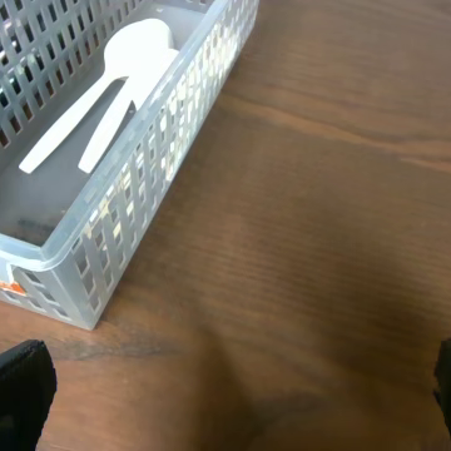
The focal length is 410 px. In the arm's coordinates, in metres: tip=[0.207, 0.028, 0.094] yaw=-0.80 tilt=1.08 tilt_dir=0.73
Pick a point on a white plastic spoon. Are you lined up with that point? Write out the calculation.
White plastic spoon: at (142, 82)
Spot straight below the gripper: (216, 446)
Gap right in the picture: about -0.066 m
Gap up in the picture: about 0.240 m
Picture right, in the arm's axes = (cos(yaw), sin(yaw)) = (cos(-0.80), sin(-0.80)) = (0.697, -0.717)
Picture up, in the arm's axes = (-sin(yaw), cos(yaw)) = (0.717, 0.697)
Move = gap right * picture right + gap up * picture up = -0.066 * (0.697, -0.717) + 0.240 * (0.717, 0.697) = (0.126, 0.215) m
Goal = tip + move = (0.207, 0.028) + (0.126, 0.215) = (0.333, 0.243) m
Distance to move = sqrt(0.126^2 + 0.215^2) = 0.249 m
Lined up (within 0.02 m)? 0.249 >= 0.02, so no
